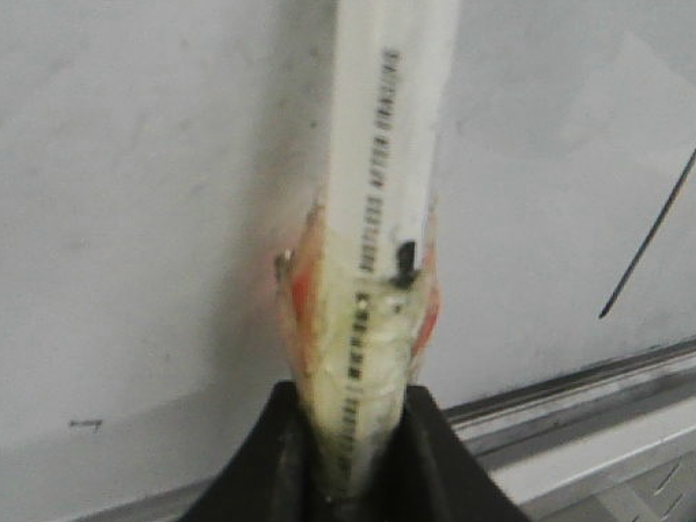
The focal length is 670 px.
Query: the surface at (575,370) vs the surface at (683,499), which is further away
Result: The surface at (683,499).
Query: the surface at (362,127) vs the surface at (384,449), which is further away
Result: The surface at (384,449).
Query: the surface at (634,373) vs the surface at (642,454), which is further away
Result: The surface at (642,454).
